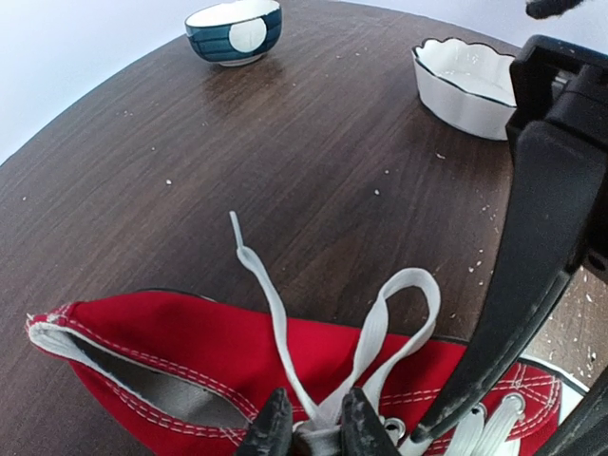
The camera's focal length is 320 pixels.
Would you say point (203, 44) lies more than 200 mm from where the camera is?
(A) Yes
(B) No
A
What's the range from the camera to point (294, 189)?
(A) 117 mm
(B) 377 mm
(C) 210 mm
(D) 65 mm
C
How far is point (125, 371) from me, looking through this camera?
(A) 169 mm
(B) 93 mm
B
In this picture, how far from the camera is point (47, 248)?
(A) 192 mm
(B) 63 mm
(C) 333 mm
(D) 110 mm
A
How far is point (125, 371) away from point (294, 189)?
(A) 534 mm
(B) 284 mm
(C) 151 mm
C
